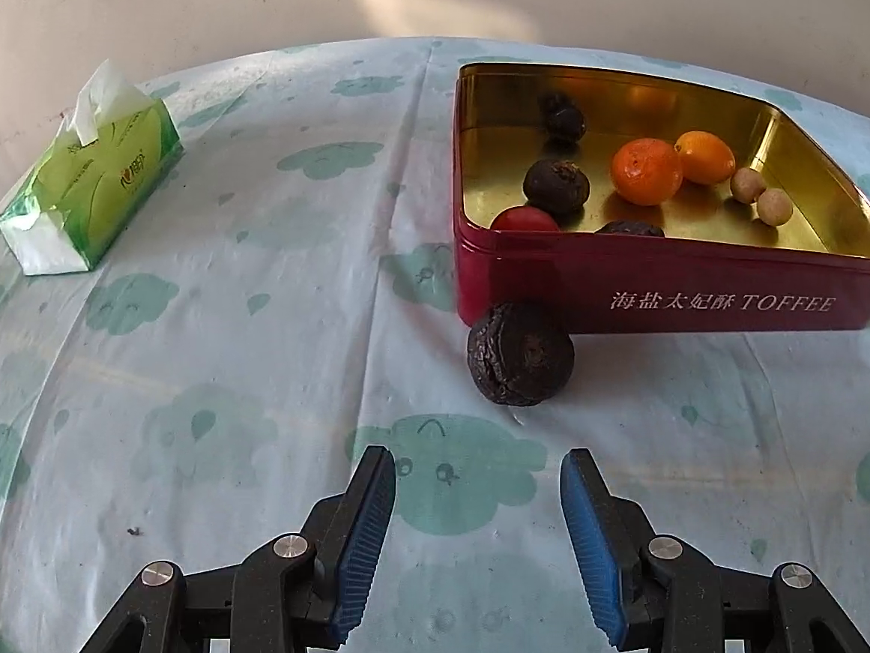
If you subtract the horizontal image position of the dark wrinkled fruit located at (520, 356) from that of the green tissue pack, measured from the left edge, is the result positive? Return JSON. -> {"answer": "no"}
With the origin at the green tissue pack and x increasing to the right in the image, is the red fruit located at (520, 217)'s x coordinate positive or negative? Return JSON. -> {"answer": "positive"}
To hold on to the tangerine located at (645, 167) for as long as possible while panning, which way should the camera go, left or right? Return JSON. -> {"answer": "right"}
